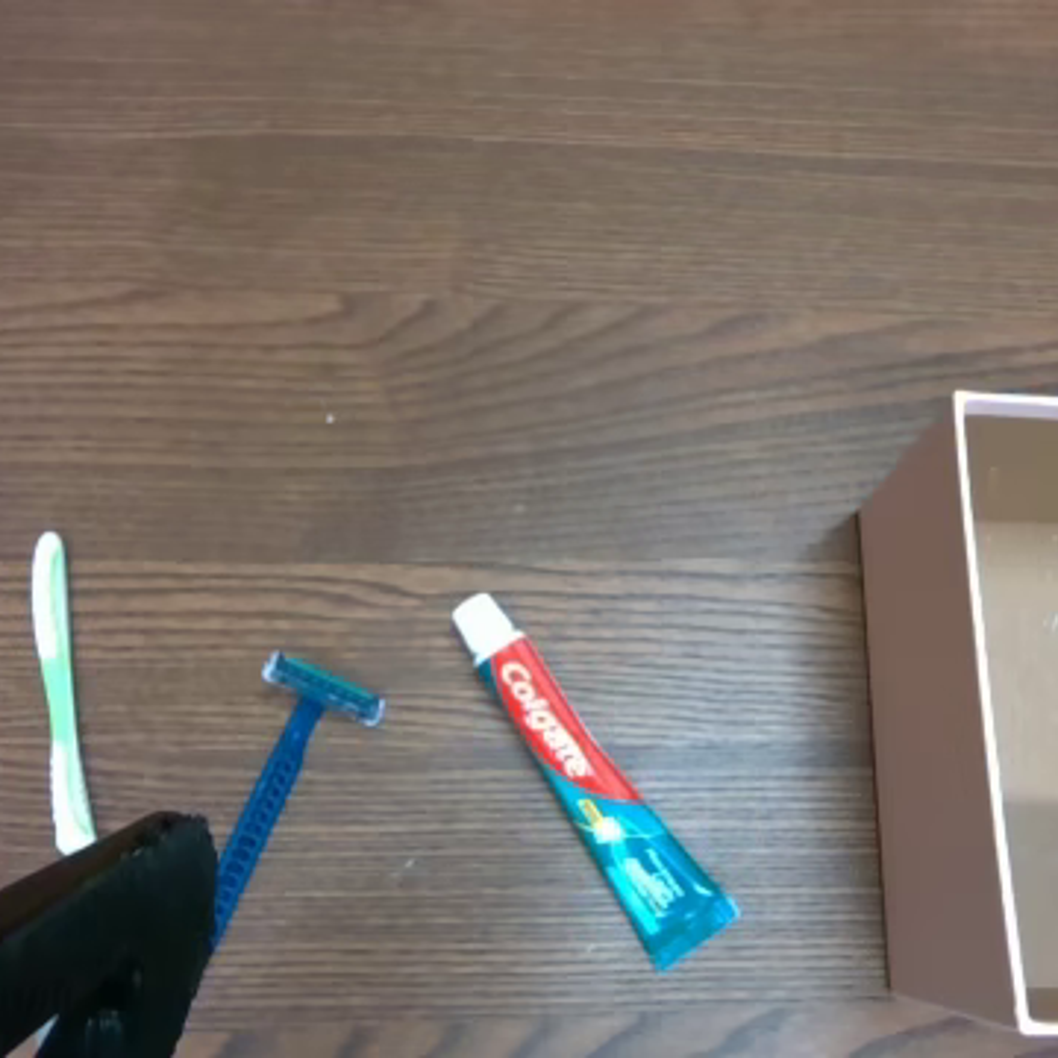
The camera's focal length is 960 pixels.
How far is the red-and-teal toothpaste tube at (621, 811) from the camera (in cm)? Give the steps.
Real size ≈ 13.3 cm
Edges: (502, 610), (698, 941)
Size in the image = √((698 - 502)² + (941 - 610)²) = 385 px
Depth = focal length · real size / size in the image = 960 · 13.3 / 385 = 33.2 cm
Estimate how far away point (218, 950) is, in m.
0.31
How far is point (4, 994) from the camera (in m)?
0.07
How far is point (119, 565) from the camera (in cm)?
35.4
